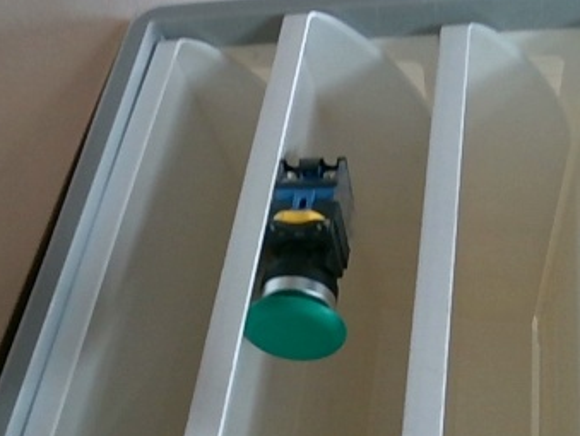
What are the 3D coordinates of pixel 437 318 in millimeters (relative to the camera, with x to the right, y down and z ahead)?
(48, 33, 217)

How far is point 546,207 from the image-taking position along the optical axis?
1.251 ft

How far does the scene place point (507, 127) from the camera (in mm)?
325

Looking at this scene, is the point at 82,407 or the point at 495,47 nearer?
the point at 82,407

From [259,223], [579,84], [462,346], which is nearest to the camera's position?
[259,223]

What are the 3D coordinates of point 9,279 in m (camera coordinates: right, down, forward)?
(-0.106, 0.023, 0.246)

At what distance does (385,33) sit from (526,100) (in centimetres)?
7.3

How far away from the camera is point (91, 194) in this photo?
0.897 feet

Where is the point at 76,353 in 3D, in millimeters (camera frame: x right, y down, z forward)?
(-81, 51, 245)

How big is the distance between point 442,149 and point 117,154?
138mm

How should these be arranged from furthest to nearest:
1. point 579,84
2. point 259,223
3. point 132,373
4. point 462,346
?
point 462,346 → point 579,84 → point 132,373 → point 259,223

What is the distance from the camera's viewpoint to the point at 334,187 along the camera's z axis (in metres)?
0.261

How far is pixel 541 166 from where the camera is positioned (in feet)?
1.146

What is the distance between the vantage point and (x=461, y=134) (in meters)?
0.253

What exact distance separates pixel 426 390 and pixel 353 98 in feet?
0.531

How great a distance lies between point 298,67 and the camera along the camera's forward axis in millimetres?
280

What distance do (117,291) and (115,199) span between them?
0.129ft

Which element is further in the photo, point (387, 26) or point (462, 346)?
point (462, 346)

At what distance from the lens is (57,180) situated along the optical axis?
0.272 meters

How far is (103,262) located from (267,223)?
69 mm

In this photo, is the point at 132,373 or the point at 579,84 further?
the point at 579,84

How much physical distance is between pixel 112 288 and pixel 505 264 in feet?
0.935

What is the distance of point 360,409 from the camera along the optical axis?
484 millimetres
